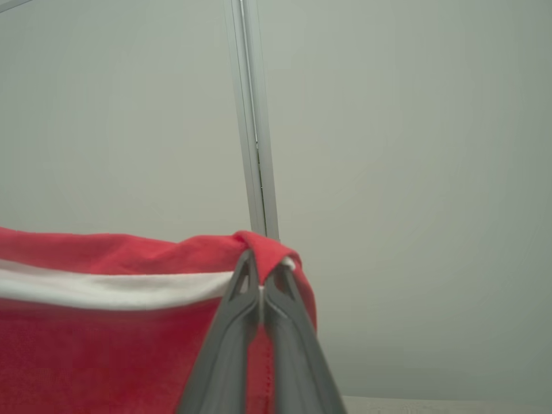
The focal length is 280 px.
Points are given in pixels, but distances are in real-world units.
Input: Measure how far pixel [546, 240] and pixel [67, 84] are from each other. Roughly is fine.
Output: 121 centimetres
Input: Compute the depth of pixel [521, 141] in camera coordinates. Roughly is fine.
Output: 60 centimetres
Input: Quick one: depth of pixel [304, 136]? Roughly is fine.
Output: 67 centimetres
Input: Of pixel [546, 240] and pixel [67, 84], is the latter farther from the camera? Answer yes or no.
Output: yes
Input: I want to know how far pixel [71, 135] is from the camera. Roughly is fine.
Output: 76 centimetres
